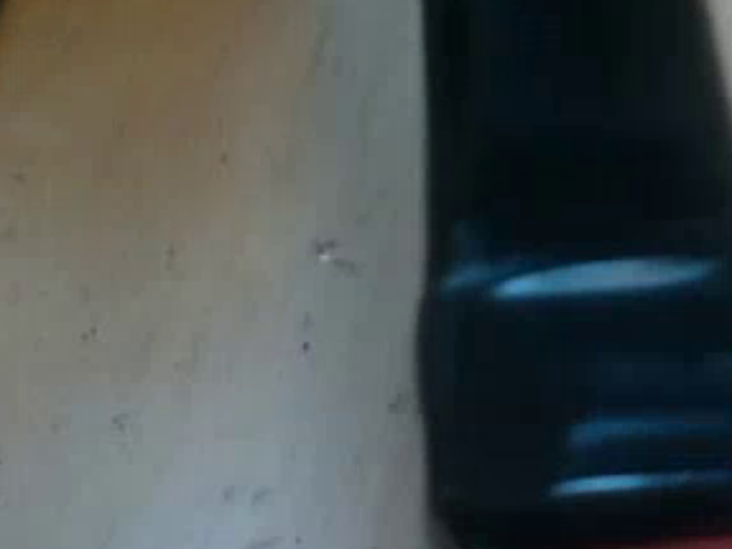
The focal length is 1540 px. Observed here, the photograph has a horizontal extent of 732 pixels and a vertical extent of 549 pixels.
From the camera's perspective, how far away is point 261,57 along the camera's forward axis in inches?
11.57

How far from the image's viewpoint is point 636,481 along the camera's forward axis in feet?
0.301

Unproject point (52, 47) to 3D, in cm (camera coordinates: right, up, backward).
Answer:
(-5.7, 4.2, -30.0)

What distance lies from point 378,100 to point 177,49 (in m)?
0.039

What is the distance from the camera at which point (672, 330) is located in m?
0.095

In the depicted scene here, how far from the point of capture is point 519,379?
0.095 m

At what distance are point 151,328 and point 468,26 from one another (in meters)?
0.172

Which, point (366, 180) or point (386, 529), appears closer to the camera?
point (386, 529)

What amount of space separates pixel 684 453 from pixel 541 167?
2.2 centimetres

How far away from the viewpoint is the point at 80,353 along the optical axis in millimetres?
273

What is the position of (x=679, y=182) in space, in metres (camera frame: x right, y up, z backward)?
(0.020, 0.006, -0.100)

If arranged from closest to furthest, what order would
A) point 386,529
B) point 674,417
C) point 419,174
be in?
point 674,417 < point 386,529 < point 419,174

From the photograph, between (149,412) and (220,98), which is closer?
(149,412)

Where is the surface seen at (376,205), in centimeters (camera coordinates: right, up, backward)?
(0.2, 1.2, -27.8)

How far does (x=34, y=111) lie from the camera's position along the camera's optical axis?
295 mm

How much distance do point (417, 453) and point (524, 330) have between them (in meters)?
0.164

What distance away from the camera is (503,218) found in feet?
0.329

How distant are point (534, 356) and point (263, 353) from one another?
0.577 ft

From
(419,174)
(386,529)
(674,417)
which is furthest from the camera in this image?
(419,174)

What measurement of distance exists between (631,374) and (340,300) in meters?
0.178

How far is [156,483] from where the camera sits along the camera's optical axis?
0.857ft

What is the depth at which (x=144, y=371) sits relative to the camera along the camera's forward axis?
0.270m

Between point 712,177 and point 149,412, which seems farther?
point 149,412
